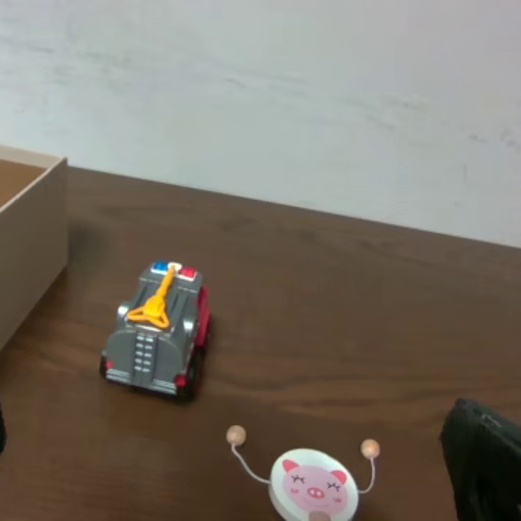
Prompt: Spin the picture half a turn in its own plane. Which side of the pink-and-white toy is the grey toy vehicle on then, left or right?
a) left
b) right
Response: b)

Prompt: Scanning the photo from the right edge inward, does the pink-and-white toy show up later than the grey toy vehicle?
a) yes
b) no
Response: b)

Prompt: Scanning this photo from bottom to top, which do you reach first, the grey toy vehicle or the pink-and-white toy?
a) the grey toy vehicle
b) the pink-and-white toy
Response: b)

Prompt: Sorting by position in the frame with the highest in the image listed first, which of the pink-and-white toy or the grey toy vehicle comes first?
a) the pink-and-white toy
b) the grey toy vehicle
Response: b)

